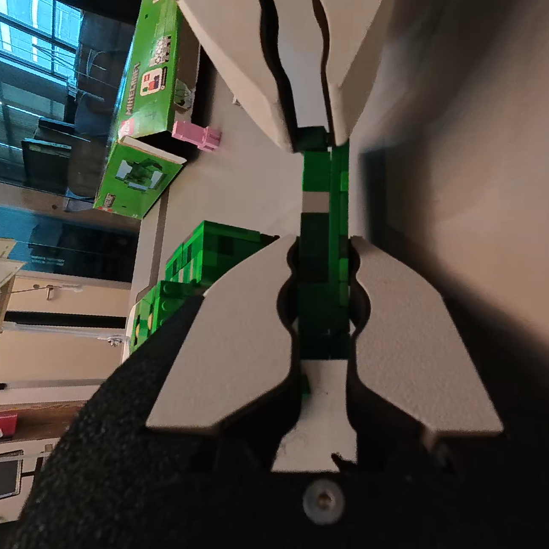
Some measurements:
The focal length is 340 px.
Tell me: the small dark green brick @ (312, 141) or the spot at (264, 382), which is nearer the camera?
The spot at (264, 382)
Tell me how far into the scene the spot at (464, 274) sits, measured from the camera.
4 in
What distance separates the flat green lego assembly @ (323, 280) from the camera?
4 in
Give me the direct distance from the flat green lego assembly @ (323, 280) to the small dark green brick @ (312, 141).
2 in
How much more distant than the spot at (508, 295) is the spot at (64, 166)?
185 in
Is the spot at (91, 77) at a shallower depth than the spot at (136, 215)? Yes or no?
No
